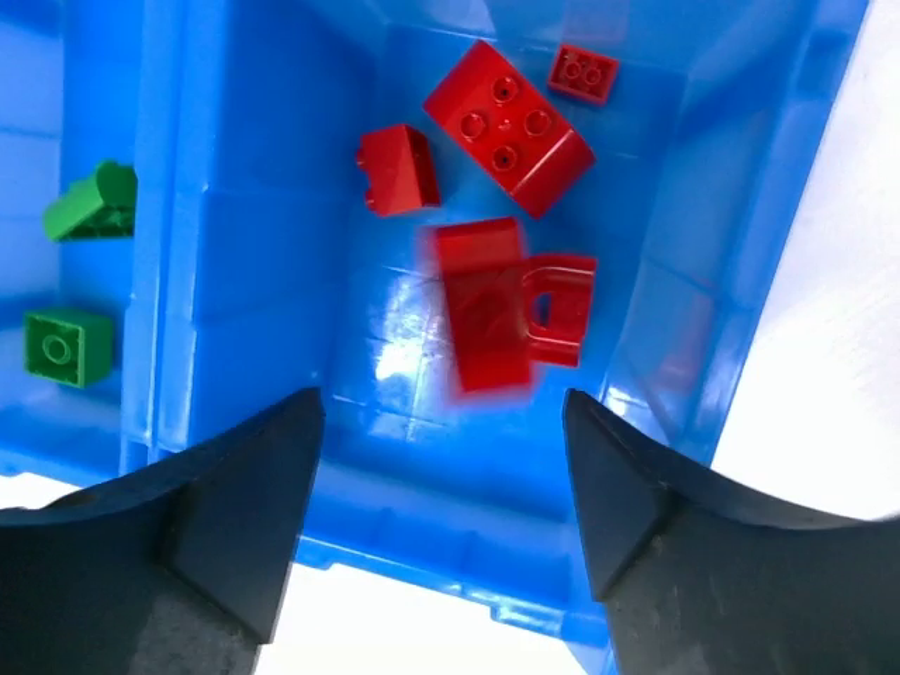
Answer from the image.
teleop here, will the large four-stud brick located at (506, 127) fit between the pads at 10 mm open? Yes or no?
no
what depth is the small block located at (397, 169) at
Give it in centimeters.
Maybe 20.9 cm.
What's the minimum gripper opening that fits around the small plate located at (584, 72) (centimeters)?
Somewhere near 2.4 cm.
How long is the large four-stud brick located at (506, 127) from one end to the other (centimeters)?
It measures roughly 6.0 cm.
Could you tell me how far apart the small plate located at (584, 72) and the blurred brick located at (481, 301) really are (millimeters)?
Just about 101 mm.
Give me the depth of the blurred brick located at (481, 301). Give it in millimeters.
Maybe 193 mm.
